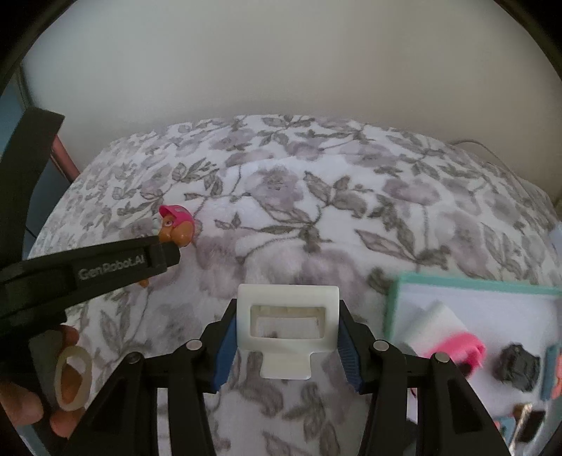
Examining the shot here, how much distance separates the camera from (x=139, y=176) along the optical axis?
1.016ft

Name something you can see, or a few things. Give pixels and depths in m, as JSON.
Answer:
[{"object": "teal-rimmed tray", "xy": [467, 282], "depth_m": 0.121}]

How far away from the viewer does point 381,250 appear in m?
0.177

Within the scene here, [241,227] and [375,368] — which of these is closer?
[375,368]

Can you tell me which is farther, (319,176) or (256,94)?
(256,94)

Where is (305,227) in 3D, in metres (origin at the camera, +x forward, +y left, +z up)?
(0.199, -0.019, 0.018)

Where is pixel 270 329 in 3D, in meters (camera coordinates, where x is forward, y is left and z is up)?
(0.155, 0.010, -0.062)

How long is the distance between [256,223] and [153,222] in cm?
12.9

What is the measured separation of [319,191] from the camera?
220 millimetres

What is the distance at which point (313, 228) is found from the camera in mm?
198

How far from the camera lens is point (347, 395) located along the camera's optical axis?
121 mm

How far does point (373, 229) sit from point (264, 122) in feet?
0.884

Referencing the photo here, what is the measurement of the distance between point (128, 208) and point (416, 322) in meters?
0.377

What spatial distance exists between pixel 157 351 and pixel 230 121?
39.0cm

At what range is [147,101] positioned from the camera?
0.388 meters

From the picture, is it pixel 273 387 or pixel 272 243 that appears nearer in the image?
pixel 273 387

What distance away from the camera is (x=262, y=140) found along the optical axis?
29.4 centimetres

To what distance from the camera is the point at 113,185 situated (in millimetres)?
320
